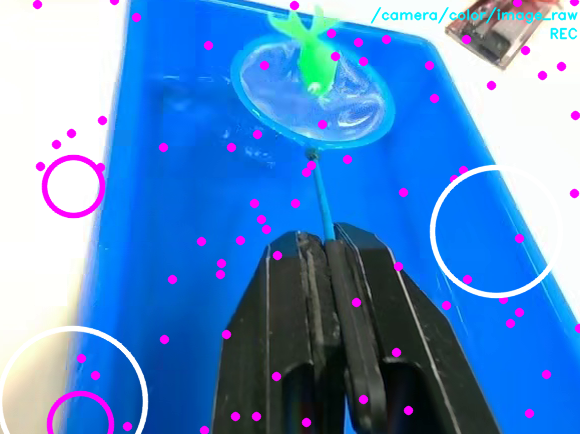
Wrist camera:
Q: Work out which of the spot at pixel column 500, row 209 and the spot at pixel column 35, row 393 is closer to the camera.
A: the spot at pixel column 35, row 393
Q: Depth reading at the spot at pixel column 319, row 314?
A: 6.3 cm
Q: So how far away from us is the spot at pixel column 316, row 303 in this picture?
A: 6.4 cm
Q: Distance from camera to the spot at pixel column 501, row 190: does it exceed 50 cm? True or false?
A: false
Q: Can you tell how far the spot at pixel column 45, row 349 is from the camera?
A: 16.2 cm
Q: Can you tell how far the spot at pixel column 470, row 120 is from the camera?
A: 22.5 cm
